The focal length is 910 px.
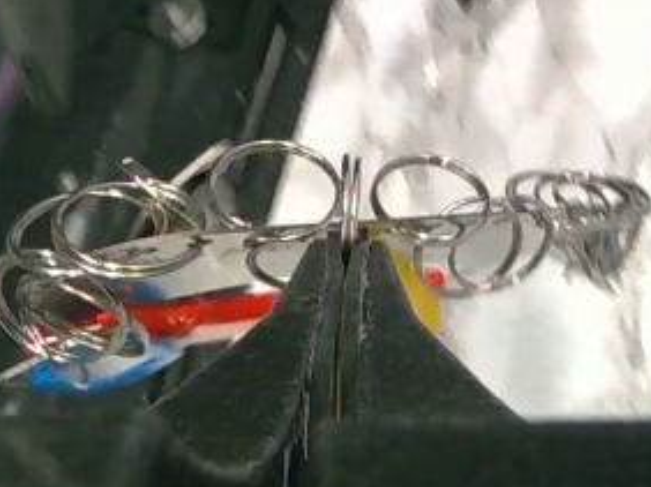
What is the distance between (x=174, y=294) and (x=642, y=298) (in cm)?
27.8

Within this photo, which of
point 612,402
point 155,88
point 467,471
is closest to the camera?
point 467,471

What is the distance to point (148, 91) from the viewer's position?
46.3 centimetres

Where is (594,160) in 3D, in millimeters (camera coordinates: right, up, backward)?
(118, 36, -390)

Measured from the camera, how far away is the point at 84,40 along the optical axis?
48.2cm

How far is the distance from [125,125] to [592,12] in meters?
0.236

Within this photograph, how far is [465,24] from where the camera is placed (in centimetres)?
42.4

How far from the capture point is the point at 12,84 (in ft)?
1.600

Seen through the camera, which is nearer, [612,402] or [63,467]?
[63,467]

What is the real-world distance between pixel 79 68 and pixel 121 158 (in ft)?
0.199

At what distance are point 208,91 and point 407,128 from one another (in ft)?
0.345

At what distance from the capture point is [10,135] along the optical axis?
0.480m

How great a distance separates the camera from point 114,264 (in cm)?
14.3

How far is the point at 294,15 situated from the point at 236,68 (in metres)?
0.040

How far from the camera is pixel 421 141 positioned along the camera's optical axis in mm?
416

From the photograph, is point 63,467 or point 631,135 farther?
point 631,135

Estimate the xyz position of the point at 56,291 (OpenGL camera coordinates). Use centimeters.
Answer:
(-4.2, -0.7, -14.5)

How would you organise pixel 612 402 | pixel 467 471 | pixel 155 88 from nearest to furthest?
pixel 467 471 → pixel 612 402 → pixel 155 88

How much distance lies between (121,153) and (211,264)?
33.1cm

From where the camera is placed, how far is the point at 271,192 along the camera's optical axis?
0.432 m

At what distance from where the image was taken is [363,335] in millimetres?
104

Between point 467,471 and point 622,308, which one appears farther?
point 622,308

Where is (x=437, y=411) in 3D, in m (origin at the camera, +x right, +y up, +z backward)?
(0.010, -0.015, -0.083)
